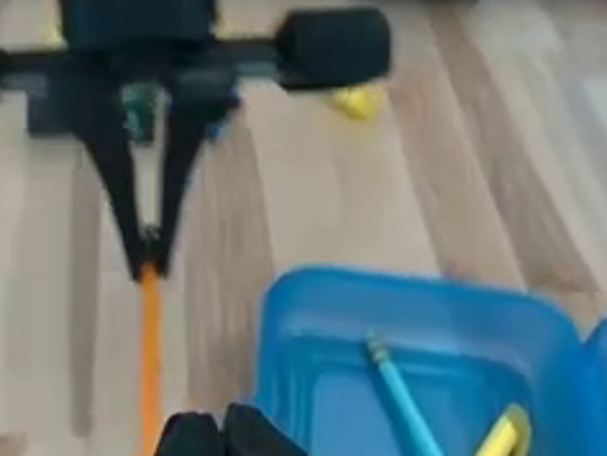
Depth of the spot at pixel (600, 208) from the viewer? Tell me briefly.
Seen from the camera, the spot at pixel (600, 208) lies at a depth of 20.4 inches.
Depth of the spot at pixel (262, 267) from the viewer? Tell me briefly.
Seen from the camera, the spot at pixel (262, 267) lies at a depth of 17.4 inches.
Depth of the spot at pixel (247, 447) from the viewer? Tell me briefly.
Seen from the camera, the spot at pixel (247, 447) lies at a depth of 3.5 inches.
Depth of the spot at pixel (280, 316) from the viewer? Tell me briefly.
Seen from the camera, the spot at pixel (280, 316) lies at a depth of 15.8 inches.
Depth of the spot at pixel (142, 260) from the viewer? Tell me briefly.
Seen from the camera, the spot at pixel (142, 260) lies at a depth of 13.7 inches.
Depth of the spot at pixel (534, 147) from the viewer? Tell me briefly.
Seen from the camera, the spot at pixel (534, 147) lies at a depth of 21.6 inches.
